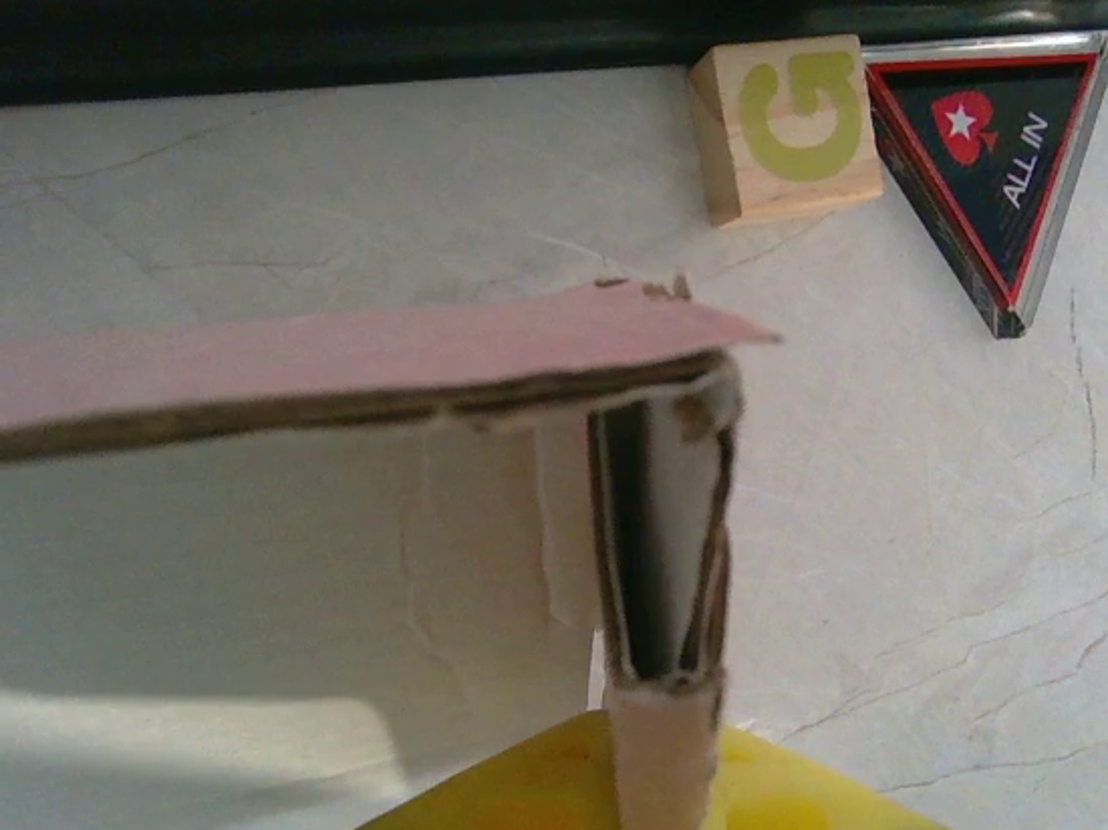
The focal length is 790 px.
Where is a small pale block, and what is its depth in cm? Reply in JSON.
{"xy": [780, 105], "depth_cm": 13.9}
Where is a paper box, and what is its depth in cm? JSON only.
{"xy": [494, 478], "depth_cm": 13.5}
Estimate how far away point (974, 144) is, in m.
0.16
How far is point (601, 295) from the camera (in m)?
0.14
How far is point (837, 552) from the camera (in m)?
0.17
